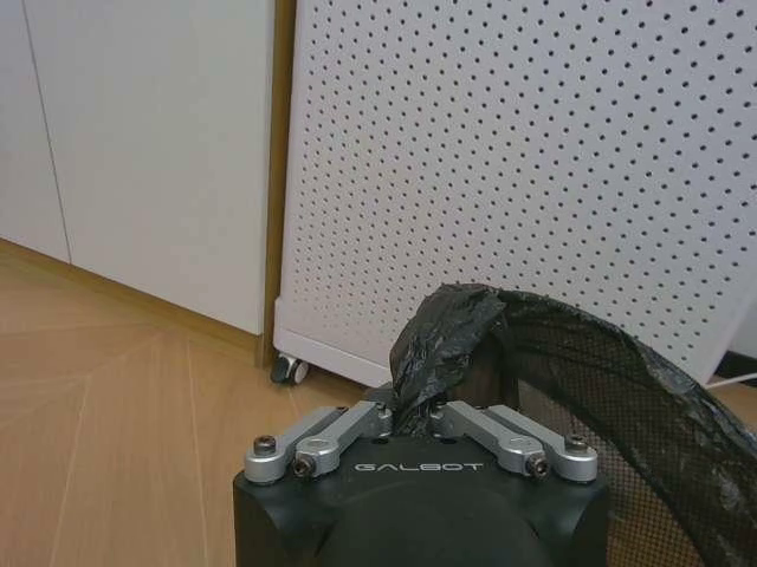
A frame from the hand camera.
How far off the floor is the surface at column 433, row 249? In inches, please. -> 11.4 inches.
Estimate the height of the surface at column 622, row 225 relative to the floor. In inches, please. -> 14.7 inches.
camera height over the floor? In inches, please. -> 19.6 inches.
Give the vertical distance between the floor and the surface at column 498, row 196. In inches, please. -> 14.6 inches.
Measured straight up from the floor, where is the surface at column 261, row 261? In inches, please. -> 7.9 inches.
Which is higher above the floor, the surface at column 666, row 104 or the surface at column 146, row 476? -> The surface at column 666, row 104.
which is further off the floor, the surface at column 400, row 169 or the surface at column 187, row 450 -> The surface at column 400, row 169.
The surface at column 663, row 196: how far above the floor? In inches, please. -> 16.1 inches.
